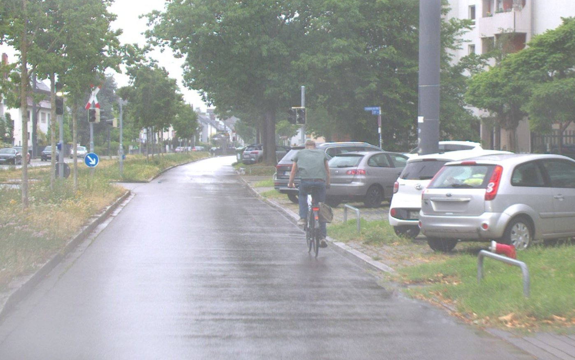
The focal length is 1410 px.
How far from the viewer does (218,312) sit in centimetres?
1309

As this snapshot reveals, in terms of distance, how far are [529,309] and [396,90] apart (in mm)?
64070

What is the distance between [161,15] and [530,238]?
61684 millimetres

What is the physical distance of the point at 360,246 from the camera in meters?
21.8

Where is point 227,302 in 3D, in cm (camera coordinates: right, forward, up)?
(-58, 1358, -117)

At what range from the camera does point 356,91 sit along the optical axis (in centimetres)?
7726

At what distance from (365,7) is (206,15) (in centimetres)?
876

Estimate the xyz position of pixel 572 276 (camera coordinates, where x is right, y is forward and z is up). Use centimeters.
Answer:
(303, 1497, -102)

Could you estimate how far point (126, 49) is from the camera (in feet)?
121

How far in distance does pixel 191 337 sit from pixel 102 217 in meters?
15.0

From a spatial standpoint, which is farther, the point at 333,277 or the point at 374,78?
the point at 374,78

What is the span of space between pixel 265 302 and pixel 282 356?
3.75 metres

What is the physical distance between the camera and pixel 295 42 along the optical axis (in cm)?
7404

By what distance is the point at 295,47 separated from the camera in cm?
7391

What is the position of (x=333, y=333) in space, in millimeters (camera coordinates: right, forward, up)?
(650, 20072, -2169)

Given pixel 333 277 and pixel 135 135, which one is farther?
pixel 135 135

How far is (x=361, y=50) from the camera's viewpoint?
240 ft

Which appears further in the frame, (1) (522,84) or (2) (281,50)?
(2) (281,50)

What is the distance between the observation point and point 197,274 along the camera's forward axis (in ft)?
53.9

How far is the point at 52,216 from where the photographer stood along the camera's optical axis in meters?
21.8

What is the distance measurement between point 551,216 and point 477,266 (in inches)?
136

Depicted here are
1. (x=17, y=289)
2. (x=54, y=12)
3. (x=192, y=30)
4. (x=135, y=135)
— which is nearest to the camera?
(x=17, y=289)

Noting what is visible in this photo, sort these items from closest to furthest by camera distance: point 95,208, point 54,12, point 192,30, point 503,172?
point 503,172
point 54,12
point 95,208
point 192,30
